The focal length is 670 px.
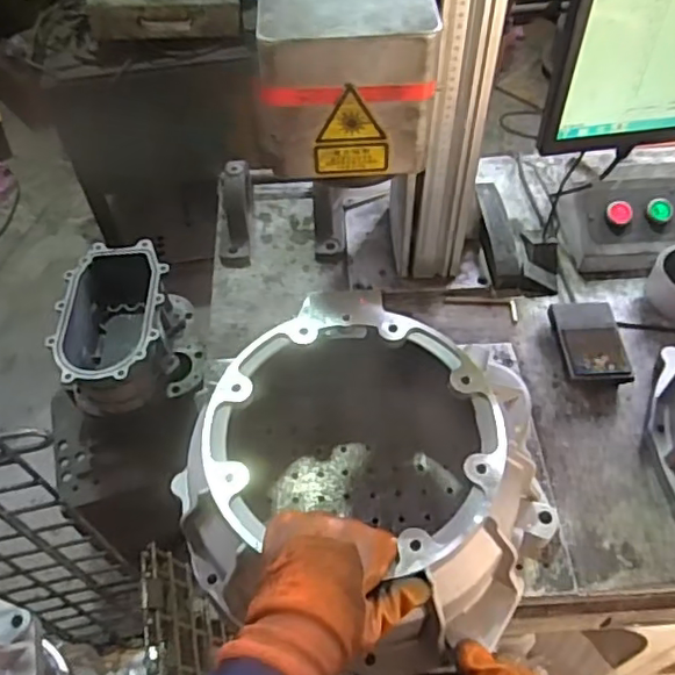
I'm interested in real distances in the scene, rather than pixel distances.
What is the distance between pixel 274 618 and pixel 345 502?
22.6 cm

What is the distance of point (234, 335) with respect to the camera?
79.1 cm

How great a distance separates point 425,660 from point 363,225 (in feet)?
1.685

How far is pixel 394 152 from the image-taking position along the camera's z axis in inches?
15.80

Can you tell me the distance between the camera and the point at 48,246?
6.463 ft

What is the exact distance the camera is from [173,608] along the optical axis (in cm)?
88.3

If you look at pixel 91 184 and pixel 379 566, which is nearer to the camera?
pixel 379 566

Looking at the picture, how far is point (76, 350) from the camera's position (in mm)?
1077

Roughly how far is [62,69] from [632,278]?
48.94 inches

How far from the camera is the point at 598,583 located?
0.615 meters

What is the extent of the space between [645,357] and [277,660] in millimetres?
544

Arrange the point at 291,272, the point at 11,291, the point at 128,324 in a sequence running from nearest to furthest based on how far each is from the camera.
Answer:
1. the point at 291,272
2. the point at 128,324
3. the point at 11,291

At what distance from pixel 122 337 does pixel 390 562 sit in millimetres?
835

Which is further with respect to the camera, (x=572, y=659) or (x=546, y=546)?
(x=572, y=659)

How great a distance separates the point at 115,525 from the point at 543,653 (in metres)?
0.729

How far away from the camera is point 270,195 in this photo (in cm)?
92.4

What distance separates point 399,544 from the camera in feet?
1.652

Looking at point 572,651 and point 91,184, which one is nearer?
point 572,651

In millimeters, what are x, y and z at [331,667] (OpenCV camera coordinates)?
(-4, 203, 424)

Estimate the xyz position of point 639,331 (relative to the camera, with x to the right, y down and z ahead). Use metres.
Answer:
(0.348, -0.007, 0.776)

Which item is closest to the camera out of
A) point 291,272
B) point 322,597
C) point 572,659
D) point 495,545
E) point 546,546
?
point 322,597

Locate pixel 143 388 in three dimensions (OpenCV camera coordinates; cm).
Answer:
(-31.3, 8.2, 108.5)

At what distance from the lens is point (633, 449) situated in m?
0.690
